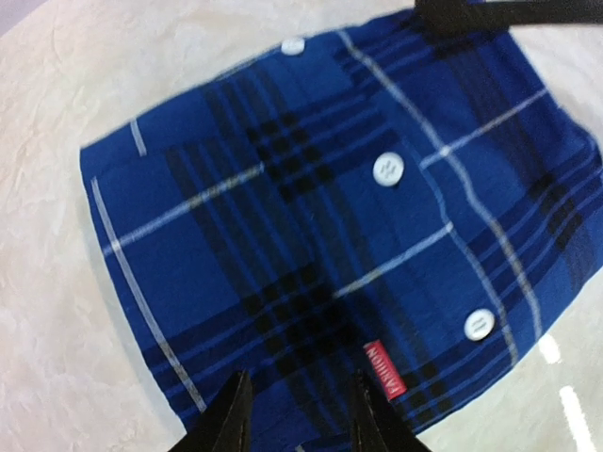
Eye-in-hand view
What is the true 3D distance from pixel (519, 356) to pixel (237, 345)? I get 12.8 cm.
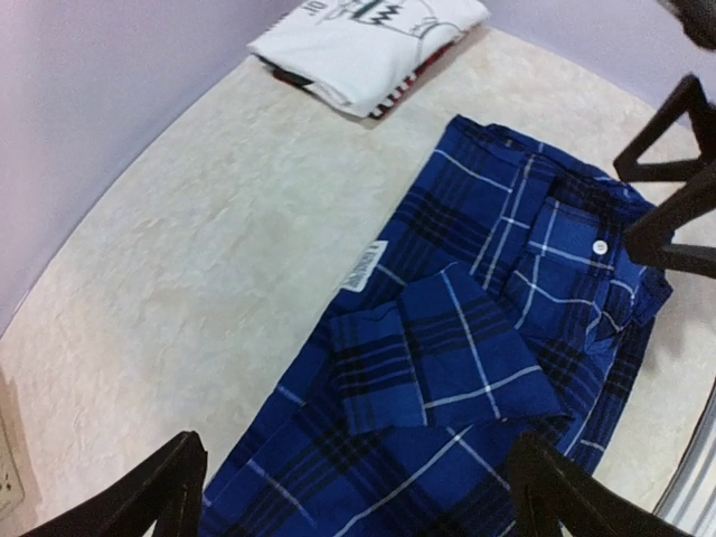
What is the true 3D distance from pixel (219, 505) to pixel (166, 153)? I get 41.4 cm.
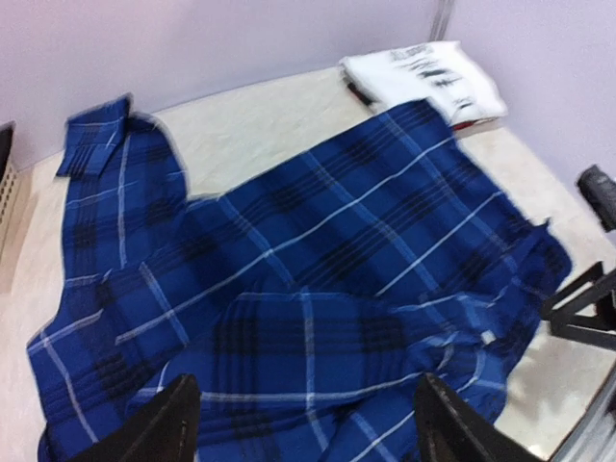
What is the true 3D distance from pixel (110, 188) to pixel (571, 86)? I get 78.1 cm.
